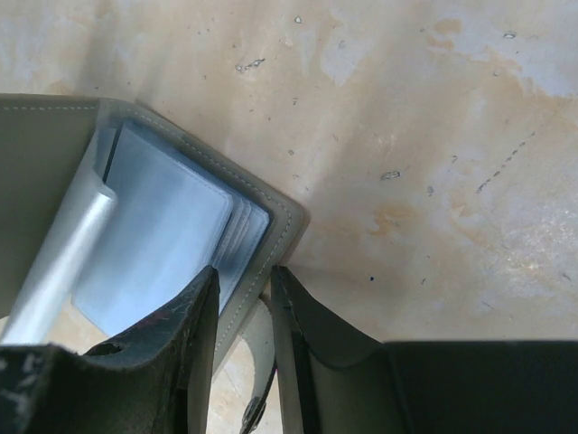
Hey, which is nearer the camera, pixel (232, 400) or pixel (404, 186)?
Options: pixel (404, 186) | pixel (232, 400)
=> pixel (404, 186)
delta depth pixel (118, 36) vs pixel (539, 24)?
Options: 0.2 inches | 1.8 inches | 0.4 inches | 0.8 inches
=> 1.8 inches
what is distance of pixel (421, 177) to the camera
Options: 9.0 inches | 5.0 inches | 16.0 inches | 28.6 inches
=> 5.0 inches
